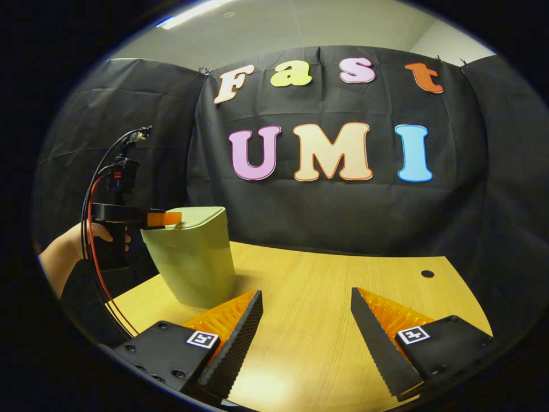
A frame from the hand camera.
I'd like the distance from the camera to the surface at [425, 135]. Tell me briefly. About 0.608 m from the camera.
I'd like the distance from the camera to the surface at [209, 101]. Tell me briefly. About 1.064 m from the camera.
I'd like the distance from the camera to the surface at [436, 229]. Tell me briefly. About 0.635 m from the camera.
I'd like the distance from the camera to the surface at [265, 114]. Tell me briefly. About 0.947 m from the camera.
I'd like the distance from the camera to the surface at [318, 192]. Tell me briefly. About 0.874 m from the camera.
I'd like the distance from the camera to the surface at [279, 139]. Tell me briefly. About 0.932 m from the camera.
